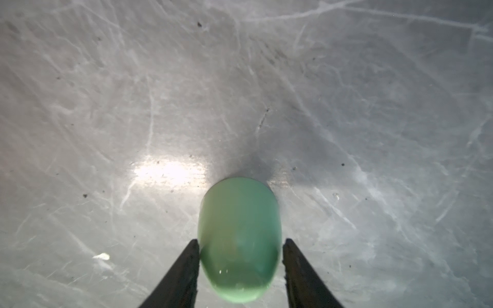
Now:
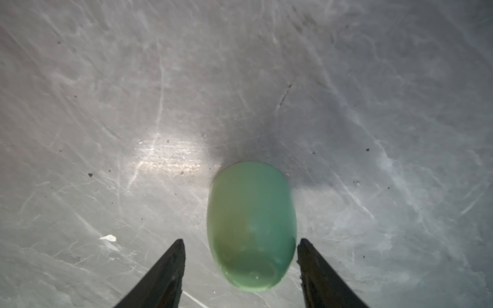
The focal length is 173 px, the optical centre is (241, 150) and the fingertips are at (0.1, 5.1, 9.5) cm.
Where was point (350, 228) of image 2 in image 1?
[334, 238]
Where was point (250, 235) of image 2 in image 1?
[238, 249]
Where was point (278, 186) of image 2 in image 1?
[263, 201]
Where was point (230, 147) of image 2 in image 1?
[217, 166]
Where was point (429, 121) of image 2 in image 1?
[395, 137]
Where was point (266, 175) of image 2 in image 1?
[250, 191]
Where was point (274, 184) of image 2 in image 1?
[257, 200]
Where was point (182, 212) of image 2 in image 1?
[173, 228]
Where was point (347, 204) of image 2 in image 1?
[329, 216]
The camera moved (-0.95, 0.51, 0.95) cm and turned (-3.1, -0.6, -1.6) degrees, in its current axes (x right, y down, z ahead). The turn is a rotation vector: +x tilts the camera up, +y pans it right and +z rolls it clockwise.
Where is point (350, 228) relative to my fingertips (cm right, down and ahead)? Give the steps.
In image 1: (334, 238)
Lens distortion: small
With the camera's turn undone = (334, 238) rotated by (3.1, 0.6, 1.6) degrees = (332, 229)
Disparity in x = 332 − 350 = -18 px
Pixels from centre = 332 − 241 = 91 px
Depth = (focal length × move right − pixels from centre × move ahead) ÷ disparity = (173 × (-0.95) − 91 × 0.95) ÷ (-18) = (-164.35 − 86.45) ÷ (-18) = -250.8 ÷ (-18) = 13.9 cm
Right of the camera ≈ 8.8 cm
Down from the camera ≈ 5.8 cm
Offset = (right, down, depth) − fingertips = (8.8, 5.8, 13.9) − (0.1, 5.1, 9.5) = (8.7, 0.7, 4.4) cm
Is that point where the fingertips would close? no
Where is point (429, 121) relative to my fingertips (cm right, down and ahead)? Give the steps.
In image 1: (395, 137)
Lens distortion: small
With the camera's turn undone = (395, 137) rotated by (3.1, 0.6, 1.6) degrees = (399, 132)
Disparity in x = 399 − 429 = -30 px
Pixels from centre = 399 − 241 = 158 px
Depth = (focal length × move right − pixels from centre × move ahead) ÷ disparity = (173 × (-0.95) − 158 × 0.95) ÷ (-30) = (-164.35 − 150.1) ÷ (-30) = -314.45 ÷ (-30) = 10.5 cm
Right of the camera ≈ 11.5 cm
Down from the camera ≈ -1.6 cm
Offset = (right, down, depth) − fingertips = (11.5, -1.6, 10.5) − (0.1, 5.1, 9.5) = (11.4, -6.7, 1.0) cm
Is that point where the fingertips would close? no
